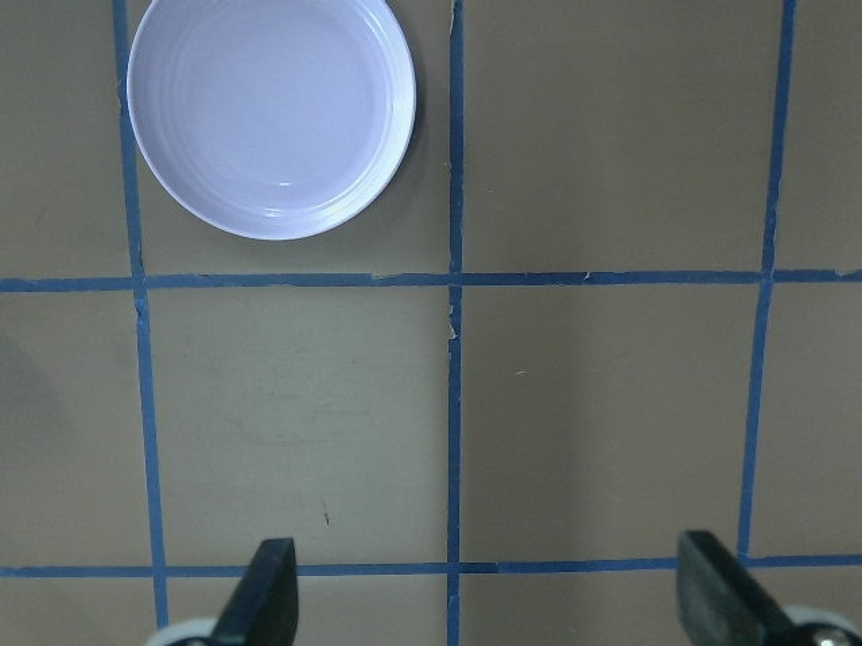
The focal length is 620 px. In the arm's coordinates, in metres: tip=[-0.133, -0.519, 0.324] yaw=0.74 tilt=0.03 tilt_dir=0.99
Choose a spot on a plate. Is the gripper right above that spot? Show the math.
Plate: at (274, 106)
Going straight down, the gripper lands at: (439, 354)
Offset right in the image ≈ -0.118 m
Offset up in the image ≈ 0.188 m
Image right, in the arm's axes = (cos(yaw), sin(yaw)) = (cos(0.74), sin(0.74)) = (0.738, 0.674)
Image up, in the arm's axes = (-sin(yaw), cos(yaw)) = (-0.674, 0.738)
Move = offset right × image right + offset up × image up = -0.118 × (0.738, 0.674) + 0.188 × (-0.674, 0.738) = (-0.214, 0.059) m
Goal = tip + move = (-0.133, -0.519) + (-0.214, 0.059) = (-0.347, -0.460) m
Length of the move = √((-0.214)² + 0.059²) = 0.222 m
Lined up (within 0.02 m)? 0.222 ≥ 0.02, so no
